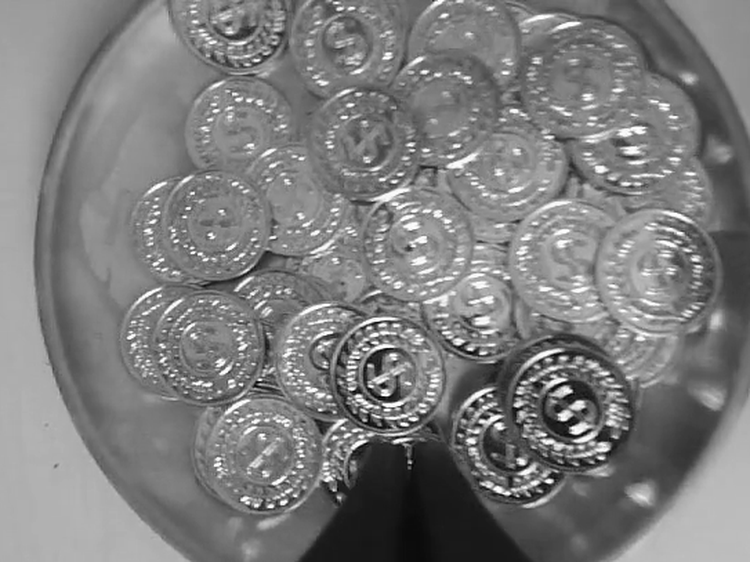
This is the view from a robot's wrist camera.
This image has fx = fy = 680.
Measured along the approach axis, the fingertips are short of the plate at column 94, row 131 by 11 centimeters.
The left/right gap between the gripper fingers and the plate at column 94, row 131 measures 9 centimeters to the left.
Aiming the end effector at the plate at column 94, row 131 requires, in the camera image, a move up.
